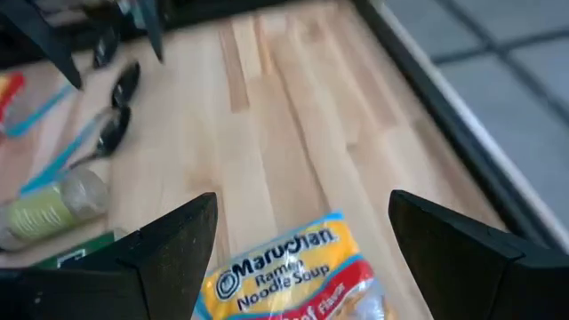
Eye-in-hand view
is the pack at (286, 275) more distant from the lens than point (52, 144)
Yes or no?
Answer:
No.
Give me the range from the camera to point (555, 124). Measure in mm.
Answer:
1267 millimeters.
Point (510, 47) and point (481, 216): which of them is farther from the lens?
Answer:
Point (510, 47).
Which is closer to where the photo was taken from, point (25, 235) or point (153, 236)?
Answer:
Point (153, 236).
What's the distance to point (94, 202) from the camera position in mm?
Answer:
266 millimeters.
